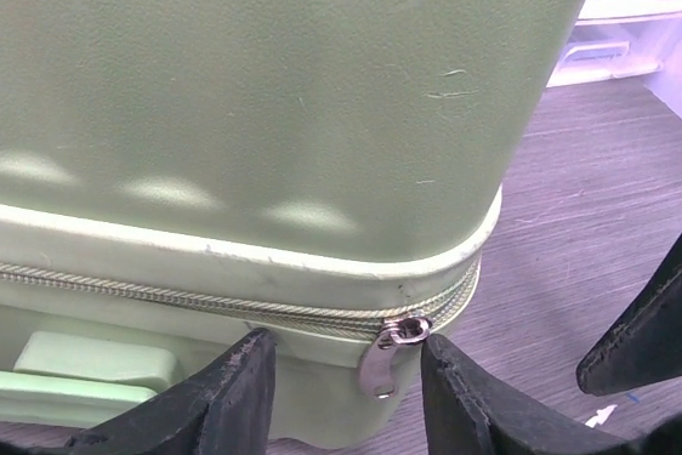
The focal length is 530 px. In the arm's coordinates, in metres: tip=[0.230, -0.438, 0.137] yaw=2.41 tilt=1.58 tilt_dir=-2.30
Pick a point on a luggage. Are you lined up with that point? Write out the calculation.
Luggage: pixel (160, 170)
Spot straight below the gripper: (346, 346)
Offset right in the image ~ -0.049 m
Offset up in the image ~ 0.005 m
Image right, in the arm's axes = (cos(yaw), sin(yaw)) = (cos(2.41), sin(2.41)) = (-0.744, 0.668)
Image up, in the arm's axes = (-sin(yaw), cos(yaw)) = (-0.668, -0.744)
Move = offset right * image right + offset up * image up = -0.049 * (-0.744, 0.668) + 0.005 * (-0.668, -0.744) = (0.033, -0.036) m
Target = tip + move = (0.230, -0.438) + (0.033, -0.036) = (0.263, -0.474) m
Length of the move = sqrt(0.033**2 + (-0.036)**2) = 0.049 m
Lined up (within 0.02 m)? 0.049 >= 0.02, so no
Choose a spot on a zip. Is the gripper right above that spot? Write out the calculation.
Zip: pixel (392, 329)
Spot straight below the gripper: (346, 346)
Offset right in the image ~ 0.010 m
Offset up in the image ~ -0.002 m
Image right, in the arm's axes = (cos(yaw), sin(yaw)) = (cos(2.41), sin(2.41)) = (-0.744, 0.668)
Image up, in the arm's axes = (-sin(yaw), cos(yaw)) = (-0.668, -0.744)
Move = offset right * image right + offset up * image up = 0.010 * (-0.744, 0.668) + (-0.002) * (-0.668, -0.744) = (-0.006, 0.008) m
Target = tip + move = (0.230, -0.438) + (-0.006, 0.008) = (0.224, -0.430) m
Length of the move = sqrt((-0.006)**2 + 0.008**2) = 0.010 m
Lined up (within 0.02 m)? 0.010 < 0.02, so yes
